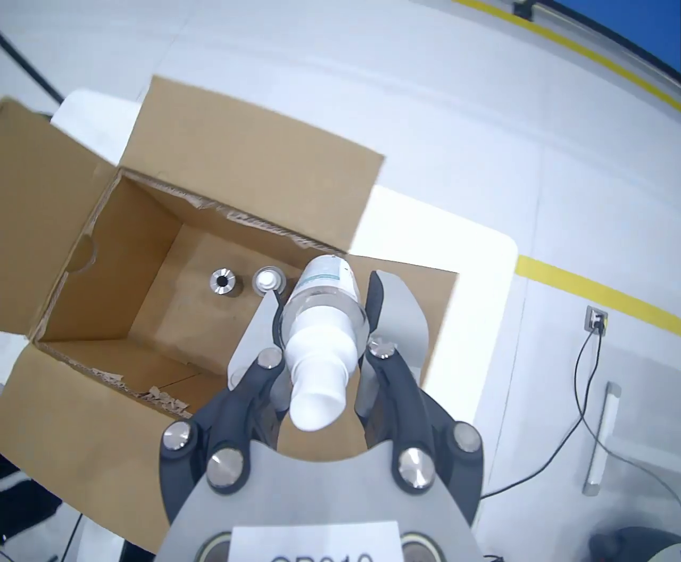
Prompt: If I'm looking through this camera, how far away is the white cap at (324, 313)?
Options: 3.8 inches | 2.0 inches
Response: 3.8 inches

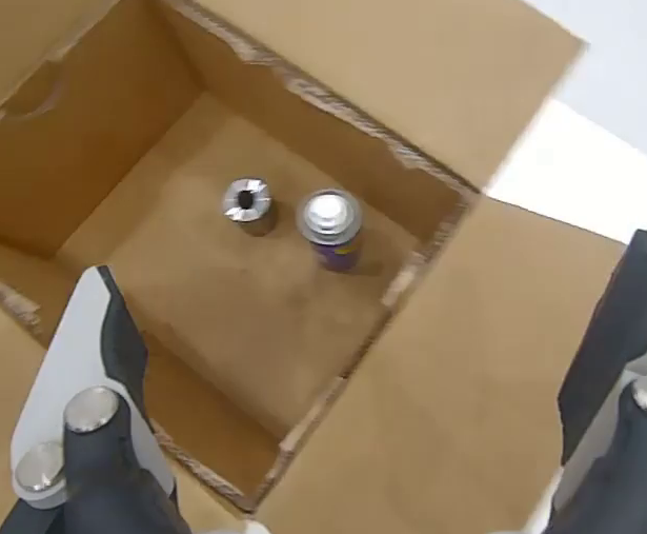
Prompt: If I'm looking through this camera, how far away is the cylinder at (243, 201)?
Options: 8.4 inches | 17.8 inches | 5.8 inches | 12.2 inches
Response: 17.8 inches

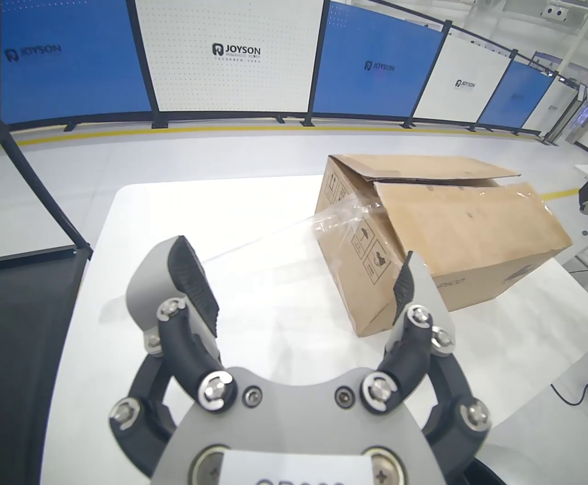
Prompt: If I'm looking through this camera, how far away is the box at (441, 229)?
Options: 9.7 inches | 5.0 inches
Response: 9.7 inches

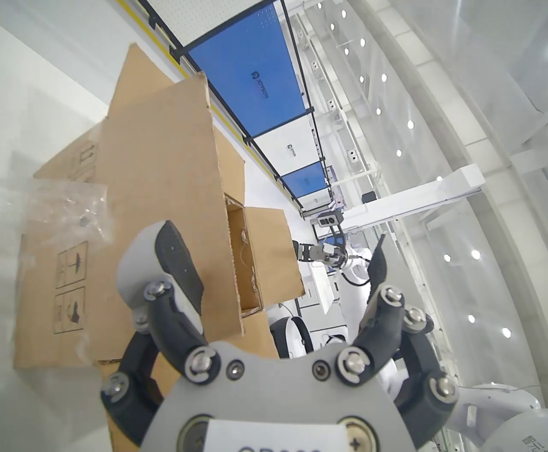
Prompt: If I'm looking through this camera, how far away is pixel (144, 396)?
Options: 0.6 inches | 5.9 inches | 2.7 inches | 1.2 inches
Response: 2.7 inches

